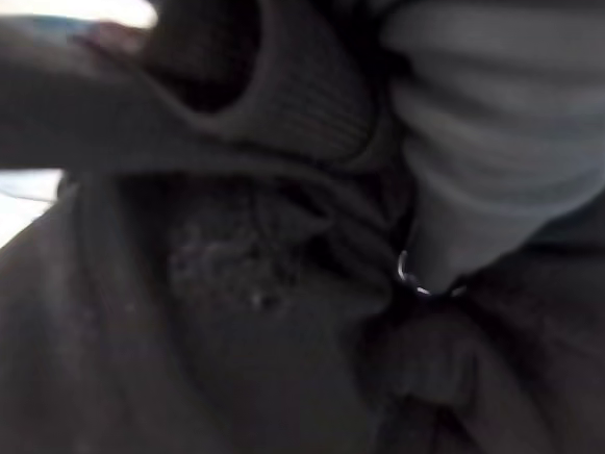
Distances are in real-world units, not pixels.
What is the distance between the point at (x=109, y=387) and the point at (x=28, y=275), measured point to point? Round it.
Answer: 1 inch.
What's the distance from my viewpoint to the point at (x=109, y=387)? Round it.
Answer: 2 inches.
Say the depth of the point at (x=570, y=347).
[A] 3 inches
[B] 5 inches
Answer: [A]
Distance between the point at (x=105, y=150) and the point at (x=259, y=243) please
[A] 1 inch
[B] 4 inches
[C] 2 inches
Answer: [A]
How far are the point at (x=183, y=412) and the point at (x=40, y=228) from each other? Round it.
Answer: 2 inches.
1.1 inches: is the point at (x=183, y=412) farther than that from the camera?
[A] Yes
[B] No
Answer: [A]
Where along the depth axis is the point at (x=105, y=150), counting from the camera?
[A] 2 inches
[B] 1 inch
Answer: [A]
